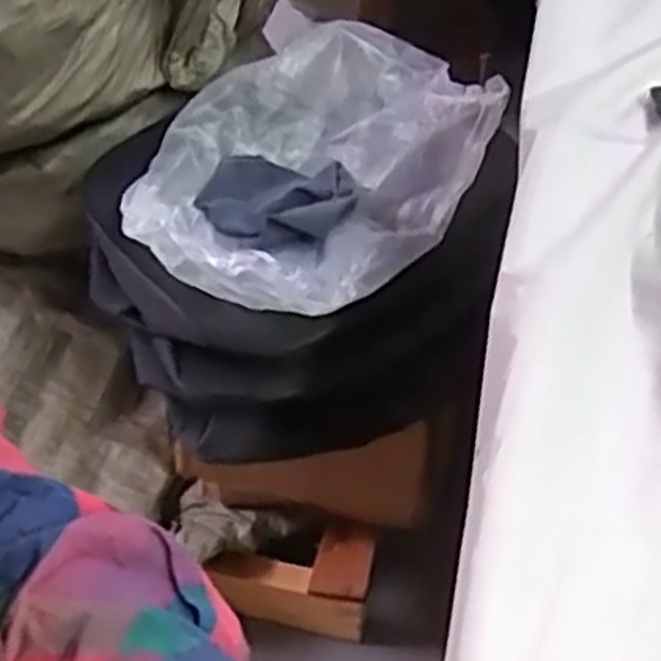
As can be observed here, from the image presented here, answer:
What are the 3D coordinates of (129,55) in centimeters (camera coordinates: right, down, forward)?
(-24.8, -33.9, 115.4)

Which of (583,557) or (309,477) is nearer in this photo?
(583,557)

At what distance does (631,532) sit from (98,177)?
0.774 m

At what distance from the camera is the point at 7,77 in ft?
3.353

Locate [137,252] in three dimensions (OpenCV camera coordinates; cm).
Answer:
(-20.2, -8.2, 99.3)

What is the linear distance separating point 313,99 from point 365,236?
23.6 centimetres

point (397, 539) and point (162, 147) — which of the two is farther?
point (397, 539)

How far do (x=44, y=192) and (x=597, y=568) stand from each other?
0.988 m

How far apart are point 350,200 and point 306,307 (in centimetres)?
15.8

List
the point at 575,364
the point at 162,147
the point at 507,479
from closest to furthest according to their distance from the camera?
1. the point at 507,479
2. the point at 575,364
3. the point at 162,147

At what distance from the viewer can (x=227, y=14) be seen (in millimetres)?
1195

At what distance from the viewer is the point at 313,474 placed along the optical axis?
112.6cm

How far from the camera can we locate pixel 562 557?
0.466 meters

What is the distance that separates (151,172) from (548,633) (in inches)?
28.38

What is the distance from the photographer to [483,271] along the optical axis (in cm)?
93.9

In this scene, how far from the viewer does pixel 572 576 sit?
0.459 metres

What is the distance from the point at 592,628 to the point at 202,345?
0.591m

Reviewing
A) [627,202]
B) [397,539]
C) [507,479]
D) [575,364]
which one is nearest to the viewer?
[507,479]

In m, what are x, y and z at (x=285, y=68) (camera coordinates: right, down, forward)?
(-0.053, -0.308, 1.103)

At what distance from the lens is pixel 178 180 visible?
1.035m

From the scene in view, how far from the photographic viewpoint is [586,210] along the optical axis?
649mm

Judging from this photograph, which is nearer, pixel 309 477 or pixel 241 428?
pixel 241 428

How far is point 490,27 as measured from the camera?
1681 millimetres
